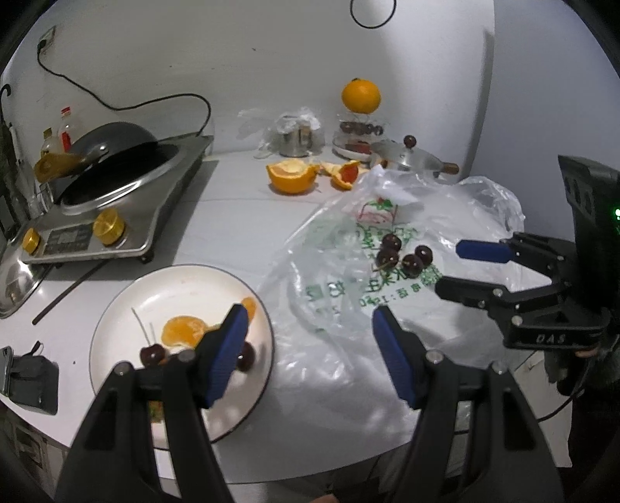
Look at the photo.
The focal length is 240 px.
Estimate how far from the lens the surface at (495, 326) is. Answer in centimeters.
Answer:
I'd say 21.4 cm.
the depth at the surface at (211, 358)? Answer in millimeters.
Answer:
76 mm.
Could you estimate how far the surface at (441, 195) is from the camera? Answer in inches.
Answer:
10.9 in or so.
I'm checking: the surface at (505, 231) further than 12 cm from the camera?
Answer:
yes
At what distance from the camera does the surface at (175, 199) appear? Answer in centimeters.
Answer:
35.6 cm or so.
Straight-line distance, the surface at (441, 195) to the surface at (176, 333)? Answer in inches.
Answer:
About 13.6 in.
